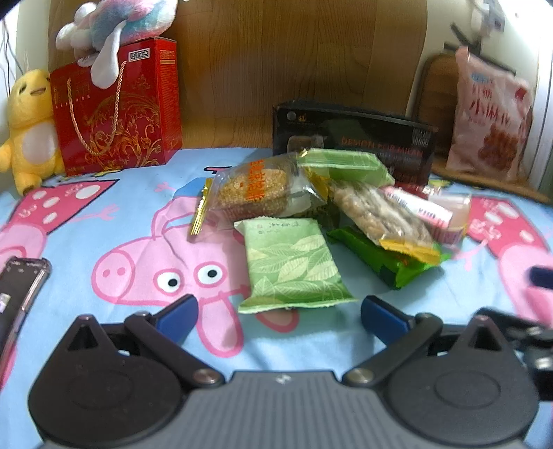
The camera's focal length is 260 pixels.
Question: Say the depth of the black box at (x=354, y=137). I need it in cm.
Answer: 24.8 centimeters

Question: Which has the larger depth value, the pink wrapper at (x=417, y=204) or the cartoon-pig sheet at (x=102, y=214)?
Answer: the cartoon-pig sheet

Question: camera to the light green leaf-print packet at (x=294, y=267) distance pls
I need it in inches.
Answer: 6.0 inches

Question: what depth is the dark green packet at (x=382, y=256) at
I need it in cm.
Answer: 15.8 centimeters

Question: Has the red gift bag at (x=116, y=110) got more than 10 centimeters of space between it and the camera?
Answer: yes

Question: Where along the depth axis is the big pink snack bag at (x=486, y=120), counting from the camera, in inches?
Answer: 12.0 inches

